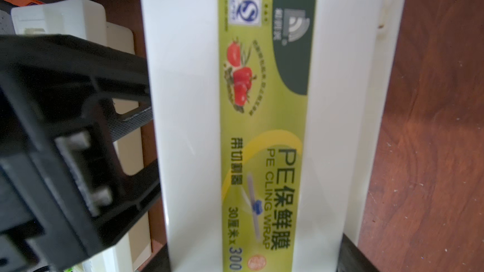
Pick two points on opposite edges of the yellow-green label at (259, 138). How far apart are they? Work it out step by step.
Physical span ≈ 2.8 cm
Edge pixels: (221, 138), (303, 138)
Apparent span = 303 − 221 = 82 px
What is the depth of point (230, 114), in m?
0.061
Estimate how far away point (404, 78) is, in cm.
13.5
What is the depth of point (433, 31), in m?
0.123
